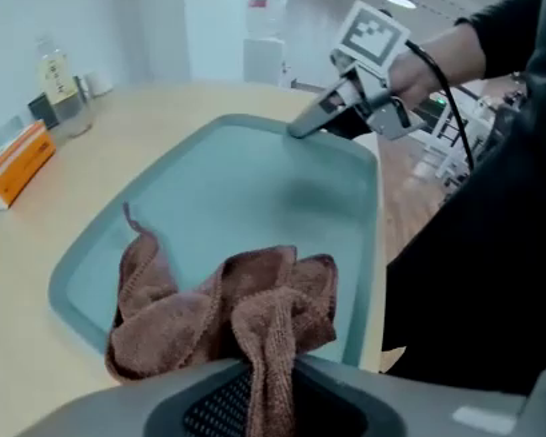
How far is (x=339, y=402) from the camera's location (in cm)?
5.4

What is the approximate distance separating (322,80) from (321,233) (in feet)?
13.90

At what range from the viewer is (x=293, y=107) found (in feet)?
1.34

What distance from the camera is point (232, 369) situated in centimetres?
7.7

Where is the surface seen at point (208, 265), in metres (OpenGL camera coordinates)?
(-0.050, -0.036, -0.149)

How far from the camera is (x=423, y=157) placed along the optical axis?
2378mm

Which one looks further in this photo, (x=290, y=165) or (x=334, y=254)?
(x=290, y=165)

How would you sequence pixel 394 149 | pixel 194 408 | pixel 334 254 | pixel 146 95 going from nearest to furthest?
1. pixel 194 408
2. pixel 334 254
3. pixel 146 95
4. pixel 394 149

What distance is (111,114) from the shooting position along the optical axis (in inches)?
15.17

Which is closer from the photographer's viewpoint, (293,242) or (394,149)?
(293,242)

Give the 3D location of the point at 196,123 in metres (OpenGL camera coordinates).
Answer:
(-0.127, 0.165, -0.327)

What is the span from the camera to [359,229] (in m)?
0.19

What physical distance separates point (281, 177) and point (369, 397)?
8.46 inches

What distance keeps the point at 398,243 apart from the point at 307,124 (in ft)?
4.39

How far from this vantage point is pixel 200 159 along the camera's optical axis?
24.7 centimetres

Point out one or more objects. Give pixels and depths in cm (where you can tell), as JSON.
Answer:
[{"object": "teal tray", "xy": [243, 195], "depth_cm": 20.6}, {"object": "brown cloth", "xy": [230, 309]}]

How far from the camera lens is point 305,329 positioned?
0.332ft

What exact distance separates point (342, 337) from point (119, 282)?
173 mm
